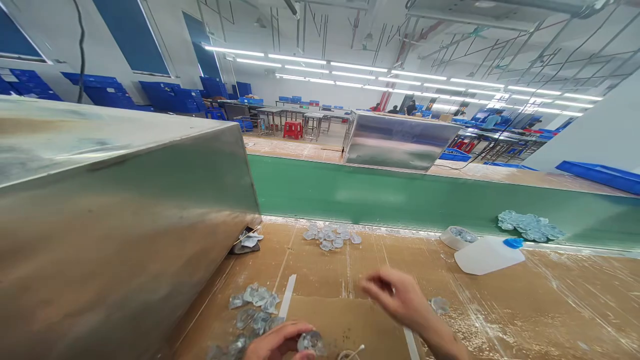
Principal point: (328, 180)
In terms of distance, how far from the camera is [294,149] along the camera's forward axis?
1.204 metres

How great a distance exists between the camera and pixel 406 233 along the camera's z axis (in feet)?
1.792

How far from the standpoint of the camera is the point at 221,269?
374 millimetres

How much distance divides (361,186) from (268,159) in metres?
0.737

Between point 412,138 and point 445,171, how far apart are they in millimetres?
491

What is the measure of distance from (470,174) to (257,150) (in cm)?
158.2

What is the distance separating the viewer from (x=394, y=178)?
1.048 m

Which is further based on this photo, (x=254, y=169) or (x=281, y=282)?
(x=254, y=169)

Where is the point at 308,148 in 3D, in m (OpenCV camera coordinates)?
(-0.163, -0.342, 1.247)

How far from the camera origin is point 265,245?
43.9 cm

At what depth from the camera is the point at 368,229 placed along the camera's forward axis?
541 mm

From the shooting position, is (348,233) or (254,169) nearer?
(348,233)

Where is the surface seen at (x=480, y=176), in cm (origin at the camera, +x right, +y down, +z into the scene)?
(111.7, -4.6, 115.4)

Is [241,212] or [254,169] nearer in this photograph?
[241,212]

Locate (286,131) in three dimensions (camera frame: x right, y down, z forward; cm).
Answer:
(-108.3, -166.1, 400.0)

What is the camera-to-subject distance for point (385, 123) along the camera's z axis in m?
0.864

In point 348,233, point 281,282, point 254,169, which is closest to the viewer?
point 281,282

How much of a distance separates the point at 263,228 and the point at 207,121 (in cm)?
40.4

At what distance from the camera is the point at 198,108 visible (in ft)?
17.389

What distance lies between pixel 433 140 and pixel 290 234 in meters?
1.092

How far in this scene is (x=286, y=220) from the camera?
0.538 metres

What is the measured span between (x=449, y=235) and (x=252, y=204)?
2.037 ft

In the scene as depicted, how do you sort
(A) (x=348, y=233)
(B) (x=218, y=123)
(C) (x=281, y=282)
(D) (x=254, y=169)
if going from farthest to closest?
1. (D) (x=254, y=169)
2. (A) (x=348, y=233)
3. (C) (x=281, y=282)
4. (B) (x=218, y=123)
